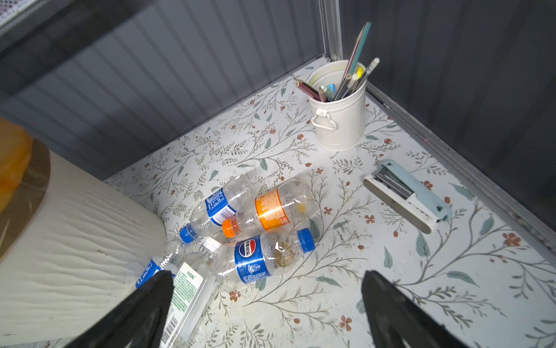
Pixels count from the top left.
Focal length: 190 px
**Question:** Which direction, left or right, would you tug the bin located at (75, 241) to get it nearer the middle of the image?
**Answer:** right

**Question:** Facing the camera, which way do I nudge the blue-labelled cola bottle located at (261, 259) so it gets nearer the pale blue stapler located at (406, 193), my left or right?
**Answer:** left

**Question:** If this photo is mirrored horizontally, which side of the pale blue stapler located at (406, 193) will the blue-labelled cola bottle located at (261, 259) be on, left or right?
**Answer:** right

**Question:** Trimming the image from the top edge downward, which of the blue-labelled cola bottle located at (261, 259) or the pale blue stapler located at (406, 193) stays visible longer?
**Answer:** the blue-labelled cola bottle

